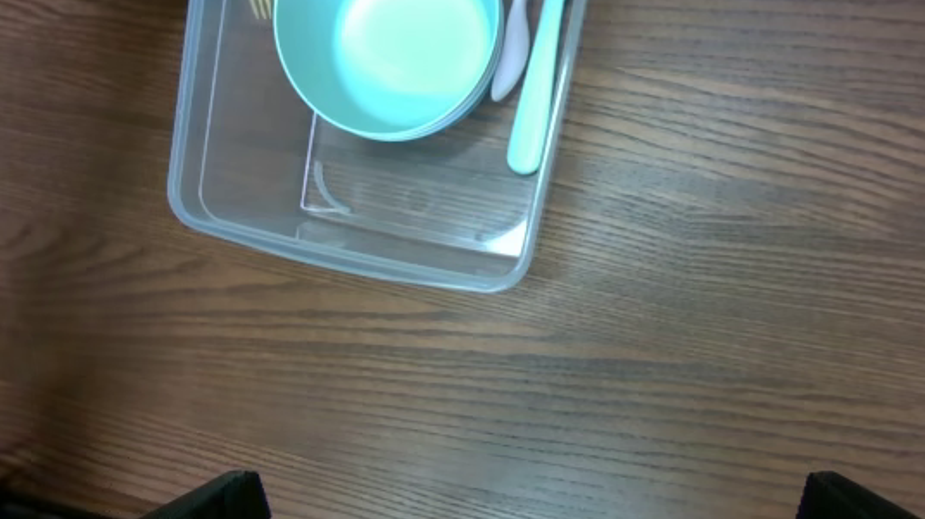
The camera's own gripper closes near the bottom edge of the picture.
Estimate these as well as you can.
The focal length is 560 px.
- find the forward offset of the white spoon at (515, 50) from the fingertips along the tool axis
Tell me briefly.
- About 28.9 centimetres.
- does the gripper's pointing line pass within 3 centimetres of the white spoon at (515, 50)
Reply YES or NO.
- NO.
- Left or right of the claw is the blue bowl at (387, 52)? Tell me briefly.
- The blue bowl? left.
- In the camera's picture, would you move the gripper up or down to point at the blue bowl? Tell me briefly.
- Needs to go up.
- How far is the blue bowl in front of your fingers, counting only the gripper's forward direction? Tell me briefly.
- About 29.2 centimetres, forward only.
